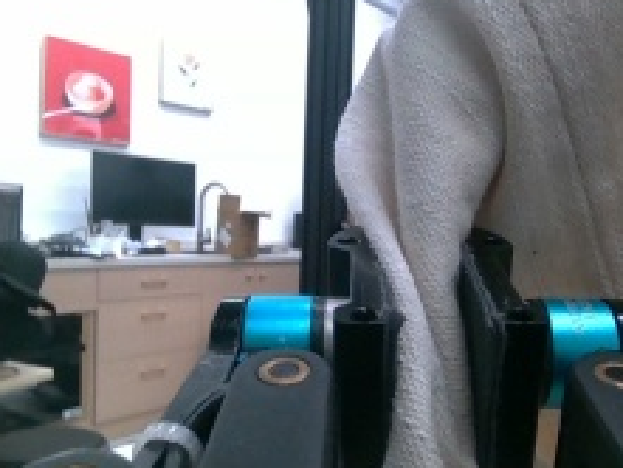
The distance between the lens and the surface at (277, 291) is 3.68 m.
The actual distance between the surface at (116, 148) and the surface at (277, 291) is close to 1.21 m.
Between the surface at (105, 373) and the surface at (116, 148), the object deeper in the scene is the surface at (116, 148).
Between the surface at (49, 255) and the surface at (525, 221), the greater distance from the camera belongs to the surface at (49, 255).
The actual distance between the surface at (111, 26) and the surface at (170, 365) is close to 1.82 m.
The scene depth at the surface at (111, 26) is 3.35 m.
